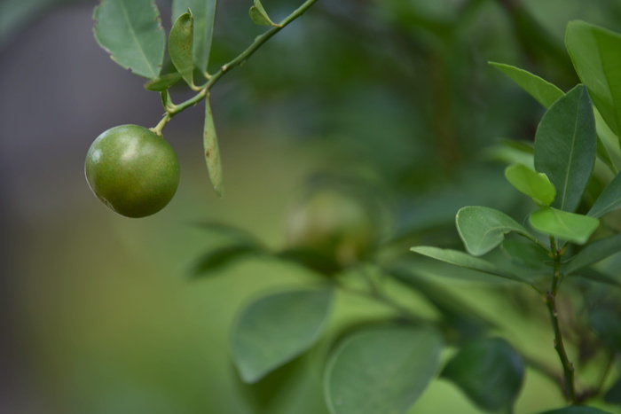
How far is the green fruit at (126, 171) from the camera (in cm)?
72.8
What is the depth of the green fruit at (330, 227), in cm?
96.5
